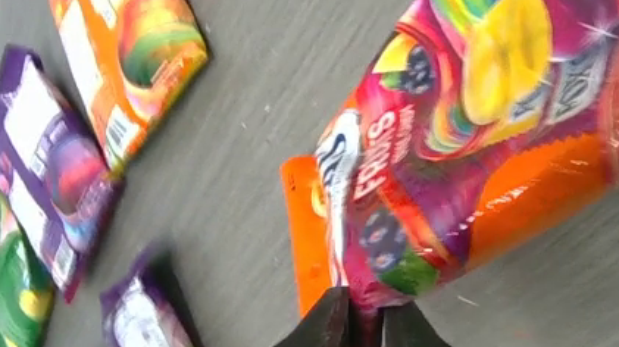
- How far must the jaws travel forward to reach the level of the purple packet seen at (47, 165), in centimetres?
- 22cm ahead.
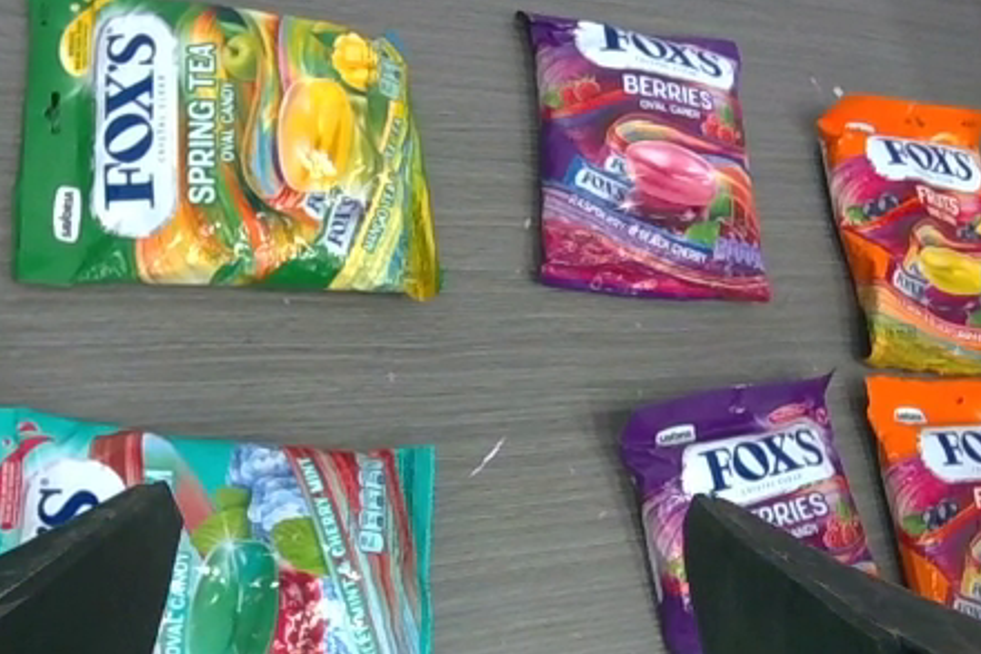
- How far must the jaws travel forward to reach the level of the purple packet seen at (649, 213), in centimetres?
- 27cm ahead.
